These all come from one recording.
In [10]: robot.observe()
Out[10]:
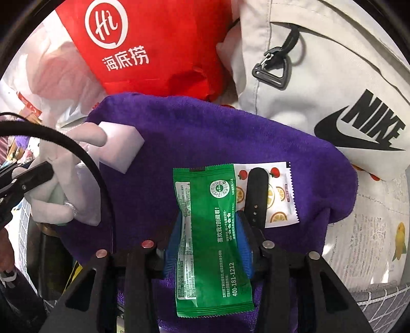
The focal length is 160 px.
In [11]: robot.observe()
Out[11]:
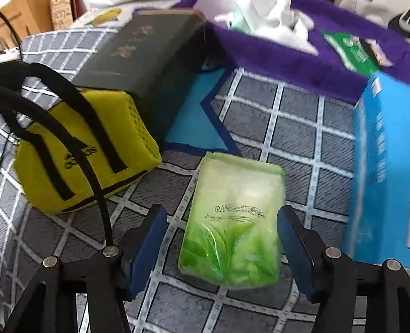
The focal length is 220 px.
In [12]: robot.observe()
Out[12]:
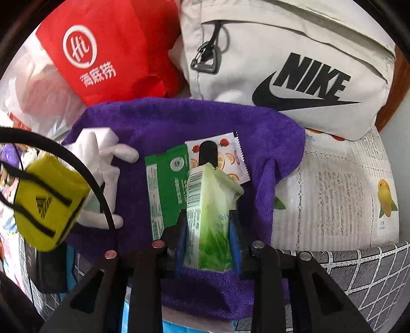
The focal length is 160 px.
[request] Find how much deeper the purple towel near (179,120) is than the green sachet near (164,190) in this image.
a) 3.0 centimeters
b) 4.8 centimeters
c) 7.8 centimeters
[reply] a
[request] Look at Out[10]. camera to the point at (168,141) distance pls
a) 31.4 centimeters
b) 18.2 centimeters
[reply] b
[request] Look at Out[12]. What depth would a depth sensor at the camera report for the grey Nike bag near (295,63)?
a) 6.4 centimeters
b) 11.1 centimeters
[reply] b
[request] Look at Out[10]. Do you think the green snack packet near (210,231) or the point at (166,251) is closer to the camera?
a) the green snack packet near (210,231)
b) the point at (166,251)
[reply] b
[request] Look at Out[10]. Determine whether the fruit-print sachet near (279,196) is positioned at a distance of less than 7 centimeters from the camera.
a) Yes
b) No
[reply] b
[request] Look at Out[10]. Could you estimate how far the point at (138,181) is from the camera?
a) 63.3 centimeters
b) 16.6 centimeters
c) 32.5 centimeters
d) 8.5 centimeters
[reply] b
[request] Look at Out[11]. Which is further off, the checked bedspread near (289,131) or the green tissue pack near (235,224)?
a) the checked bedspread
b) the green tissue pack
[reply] a
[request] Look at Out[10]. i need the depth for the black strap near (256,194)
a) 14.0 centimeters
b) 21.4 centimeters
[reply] a
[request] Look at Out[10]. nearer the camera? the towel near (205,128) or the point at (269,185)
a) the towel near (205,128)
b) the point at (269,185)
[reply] b
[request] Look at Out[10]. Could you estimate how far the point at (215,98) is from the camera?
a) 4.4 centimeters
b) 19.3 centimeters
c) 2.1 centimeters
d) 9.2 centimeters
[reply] b
